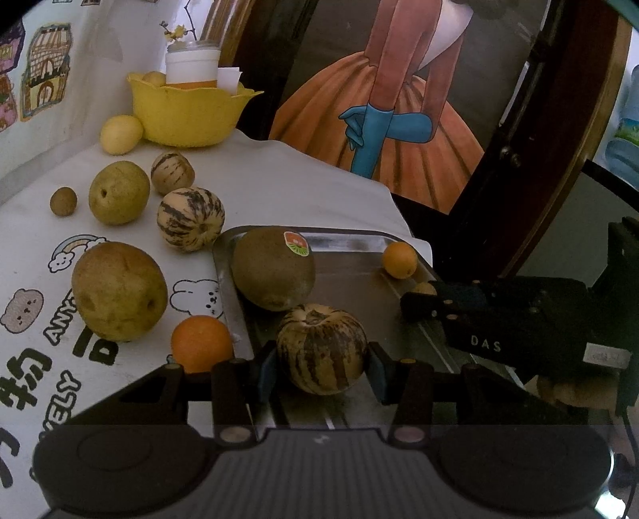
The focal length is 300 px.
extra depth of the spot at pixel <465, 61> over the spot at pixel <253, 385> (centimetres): 46.6
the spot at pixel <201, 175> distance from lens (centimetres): 32.3
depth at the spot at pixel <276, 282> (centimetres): 17.5
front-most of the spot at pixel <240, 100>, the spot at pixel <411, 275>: spot at pixel <411, 275>
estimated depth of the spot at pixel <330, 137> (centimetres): 71.7
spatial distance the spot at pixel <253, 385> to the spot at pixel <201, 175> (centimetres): 30.3
